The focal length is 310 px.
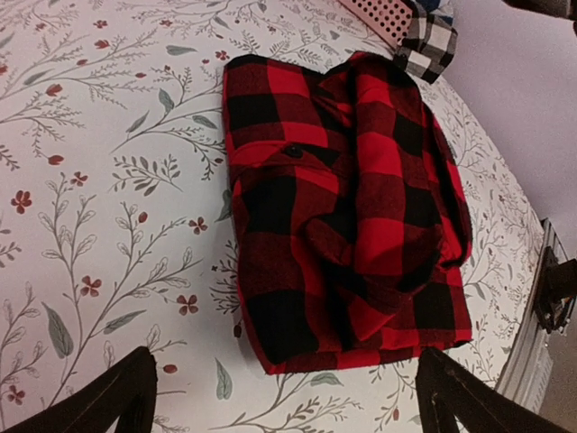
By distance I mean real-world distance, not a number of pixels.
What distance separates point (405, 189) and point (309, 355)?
0.14 m

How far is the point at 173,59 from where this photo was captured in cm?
26.2

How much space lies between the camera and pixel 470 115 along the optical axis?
0.53 meters

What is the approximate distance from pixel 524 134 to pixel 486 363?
50.8 cm

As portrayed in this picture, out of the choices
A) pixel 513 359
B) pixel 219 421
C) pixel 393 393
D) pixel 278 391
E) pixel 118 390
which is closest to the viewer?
pixel 118 390

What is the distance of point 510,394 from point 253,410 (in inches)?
12.88

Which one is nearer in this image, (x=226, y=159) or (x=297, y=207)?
(x=297, y=207)

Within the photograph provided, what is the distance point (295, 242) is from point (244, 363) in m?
0.08

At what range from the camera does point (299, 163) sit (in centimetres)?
21.1

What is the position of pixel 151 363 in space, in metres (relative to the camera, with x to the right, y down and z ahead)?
(-0.047, 0.053, 0.092)

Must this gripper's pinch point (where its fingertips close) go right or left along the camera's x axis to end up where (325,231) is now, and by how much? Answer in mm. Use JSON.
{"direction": "right", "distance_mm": 26}

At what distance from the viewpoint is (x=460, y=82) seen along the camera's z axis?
0.58 meters

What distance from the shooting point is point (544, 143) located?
48.5 cm

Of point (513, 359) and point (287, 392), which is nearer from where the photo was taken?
point (287, 392)

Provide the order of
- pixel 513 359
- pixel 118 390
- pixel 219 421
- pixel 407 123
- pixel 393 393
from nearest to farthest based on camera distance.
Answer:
pixel 118 390, pixel 219 421, pixel 393 393, pixel 407 123, pixel 513 359

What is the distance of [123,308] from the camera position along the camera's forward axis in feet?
0.53

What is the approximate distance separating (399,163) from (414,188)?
0.02m

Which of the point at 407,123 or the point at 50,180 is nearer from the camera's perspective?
the point at 50,180

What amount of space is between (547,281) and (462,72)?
0.47m

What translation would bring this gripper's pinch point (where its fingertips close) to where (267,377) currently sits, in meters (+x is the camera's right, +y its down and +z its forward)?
(-0.012, 0.055, 0.086)

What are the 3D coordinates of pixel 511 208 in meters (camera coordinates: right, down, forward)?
(0.398, -0.006, 0.442)

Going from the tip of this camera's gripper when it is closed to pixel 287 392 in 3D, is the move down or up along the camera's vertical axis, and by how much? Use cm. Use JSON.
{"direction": "down", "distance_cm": 6.7}

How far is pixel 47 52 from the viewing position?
0.20 meters

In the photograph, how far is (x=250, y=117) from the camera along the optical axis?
233mm

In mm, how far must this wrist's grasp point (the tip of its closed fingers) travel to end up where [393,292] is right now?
80

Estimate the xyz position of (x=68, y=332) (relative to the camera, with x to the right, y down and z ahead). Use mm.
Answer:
(-127, 70, 140)

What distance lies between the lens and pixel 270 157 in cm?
21.1
